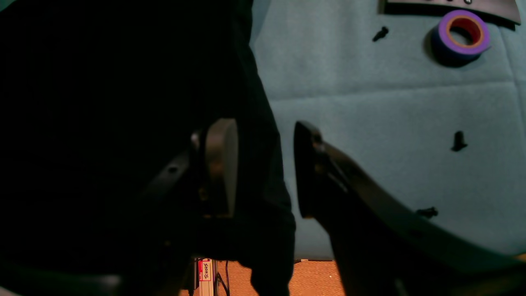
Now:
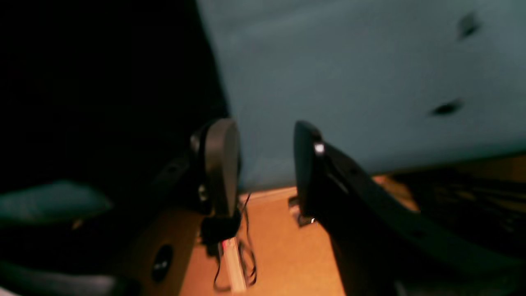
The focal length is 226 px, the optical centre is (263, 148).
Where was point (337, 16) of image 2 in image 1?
[339, 113]
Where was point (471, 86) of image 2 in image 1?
[444, 193]
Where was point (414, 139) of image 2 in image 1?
hidden
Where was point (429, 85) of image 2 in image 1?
[410, 187]
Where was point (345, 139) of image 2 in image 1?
hidden
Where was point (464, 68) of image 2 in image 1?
[439, 177]
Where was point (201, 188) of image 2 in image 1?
on the gripper
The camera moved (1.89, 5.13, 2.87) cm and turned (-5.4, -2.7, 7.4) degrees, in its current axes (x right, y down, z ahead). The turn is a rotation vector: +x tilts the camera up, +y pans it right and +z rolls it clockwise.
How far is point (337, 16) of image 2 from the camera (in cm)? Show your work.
Same point in image 1: (339, 113)
Lens distortion: small
Without the rotation = (339, 113) rotated by (5.4, 2.7, -7.4) degrees = (346, 79)
Parallax in y = 79 - 16 = 63 px
Pixels from centre = 79 - 148 = -69 px
Depth = (focal length * move down - pixels from centre * move ahead) / parallax = (226 * 5.13 - (-69) * 2.87) / 63 = (1159.38 - (-198.03)) / 63 = 1357.41 / 63 = 21.5 cm
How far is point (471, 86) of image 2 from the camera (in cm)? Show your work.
Same point in image 1: (444, 193)
Lens distortion: small
Without the rotation = (444, 193) rotated by (5.4, 2.7, -7.4) degrees = (463, 148)
Parallax in y = 148 - 86 = 62 px
Pixels from centre = 148 - 148 = 0 px
Depth = (focal length * move down - pixels from centre * move ahead) / parallax = (226 * 5.13 - 0 * 2.87) / 62 = (1159.38 - 0) / 62 = 1159.38 / 62 = 18.7 cm
